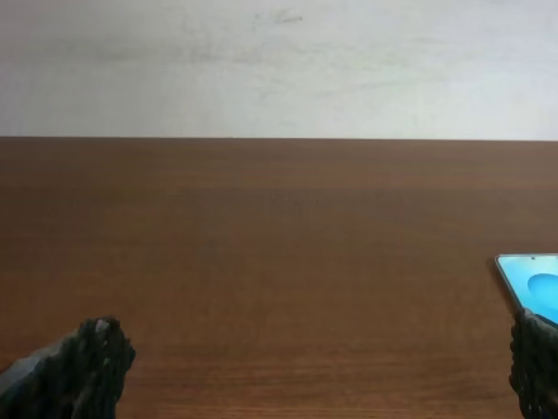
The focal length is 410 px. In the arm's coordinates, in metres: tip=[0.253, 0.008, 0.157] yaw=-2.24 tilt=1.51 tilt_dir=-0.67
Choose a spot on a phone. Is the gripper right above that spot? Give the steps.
Phone: at (552, 290)
Going straight down, the gripper lands: below the picture
Offset right in the picture: about 0.192 m
Offset up in the picture: about 0.186 m
Picture right, in the arm's axes = (cos(yaw), sin(yaw)) = (cos(-2.24), sin(-2.24)) = (-0.620, -0.784)
Picture up, in the arm's axes = (-sin(yaw), cos(yaw)) = (0.784, -0.620)
Move = offset right * picture right + offset up * picture up = 0.192 * (-0.620, -0.784) + 0.186 * (0.784, -0.620) = (0.027, -0.266) m
Goal = tip + move = (0.253, 0.008) + (0.027, -0.266) = (0.280, -0.258) m
Length of the move = sqrt(0.027^2 + (-0.266)^2) = 0.267 m
Lined up (within 0.02 m)? 0.267 >= 0.02, so no
